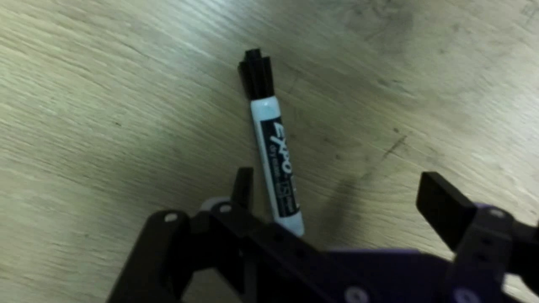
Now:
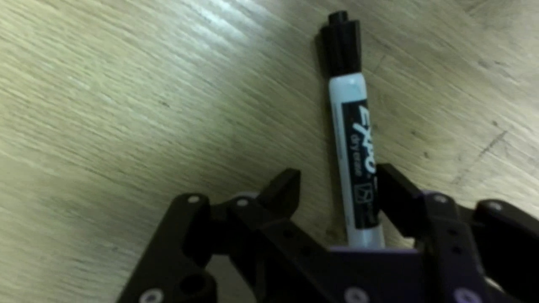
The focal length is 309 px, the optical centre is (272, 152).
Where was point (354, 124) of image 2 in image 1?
[271, 137]
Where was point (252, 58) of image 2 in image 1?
[186, 85]
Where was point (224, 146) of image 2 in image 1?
[167, 155]
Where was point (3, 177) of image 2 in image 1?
out of view
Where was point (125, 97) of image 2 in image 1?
[85, 120]
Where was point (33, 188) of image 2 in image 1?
[18, 191]
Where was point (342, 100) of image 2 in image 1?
[260, 119]
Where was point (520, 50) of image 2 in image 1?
[415, 70]
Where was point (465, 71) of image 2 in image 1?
[368, 89]
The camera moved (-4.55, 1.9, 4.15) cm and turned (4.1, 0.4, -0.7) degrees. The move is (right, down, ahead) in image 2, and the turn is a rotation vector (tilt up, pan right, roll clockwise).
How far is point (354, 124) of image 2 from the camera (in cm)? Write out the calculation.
Same point in image 1: (271, 137)
Lens distortion: small
Corrected for the turn = (271, 137) rotated by (-4.1, -0.4, 0.7) degrees = (269, 159)
Shift in x = 269 - 354 = -85 px
Pixels from centre = 269 - 272 = -3 px
Depth = (focal length * move right - pixels from centre * move ahead) / shift = (309 * (-4.55) - (-3) * 4.15) / (-85) = (-1405.95 - (-12.45)) / (-85) = -1393.5 / (-85) = 16.4 cm
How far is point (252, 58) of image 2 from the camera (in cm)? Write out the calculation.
Same point in image 1: (186, 85)
Lens distortion: small
Corrected for the turn = (186, 85) rotated by (-4.1, -0.4, 0.7) degrees = (185, 107)
Shift in x = 185 - 252 = -67 px
Pixels from centre = 185 - 272 = -87 px
Depth = (focal length * move right - pixels from centre * move ahead) / shift = (309 * (-4.55) - (-87) * 4.15) / (-67) = (-1405.95 - (-361.05)) / (-67) = -1044.9 / (-67) = 15.6 cm
